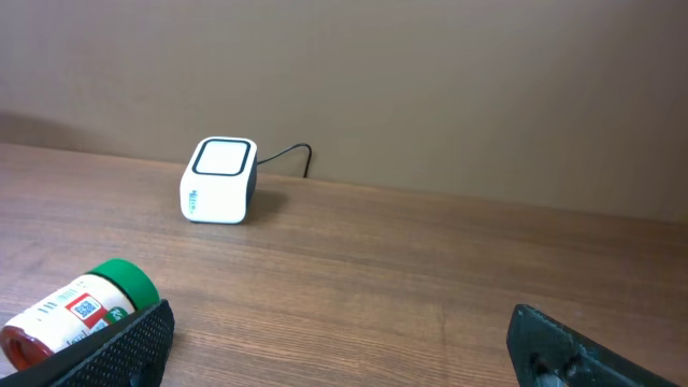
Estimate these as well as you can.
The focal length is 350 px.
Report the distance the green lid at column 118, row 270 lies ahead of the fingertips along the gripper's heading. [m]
roughly 0.161 metres
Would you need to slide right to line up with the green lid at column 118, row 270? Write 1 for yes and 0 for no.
0
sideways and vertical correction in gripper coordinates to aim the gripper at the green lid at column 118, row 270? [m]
0.185 metres to the left; 0.106 metres down
